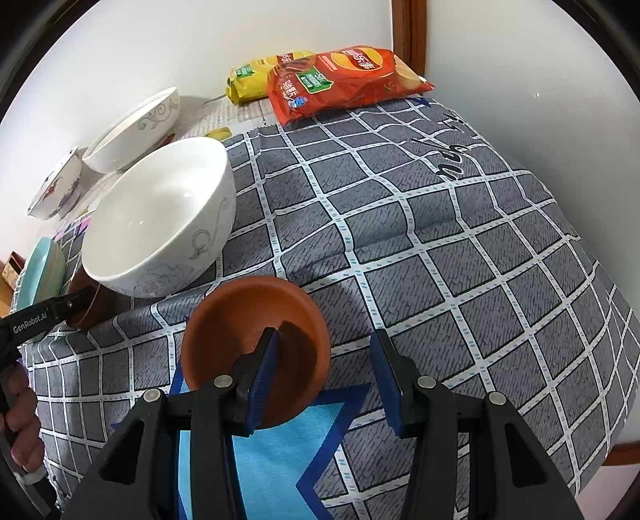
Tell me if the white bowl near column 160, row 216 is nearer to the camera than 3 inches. No
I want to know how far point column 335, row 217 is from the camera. 5.8 inches
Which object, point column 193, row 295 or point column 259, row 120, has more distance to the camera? Point column 259, row 120
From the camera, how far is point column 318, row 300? 5.3 inches
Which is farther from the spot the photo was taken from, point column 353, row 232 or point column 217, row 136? Point column 217, row 136
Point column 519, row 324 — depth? 4.4 inches
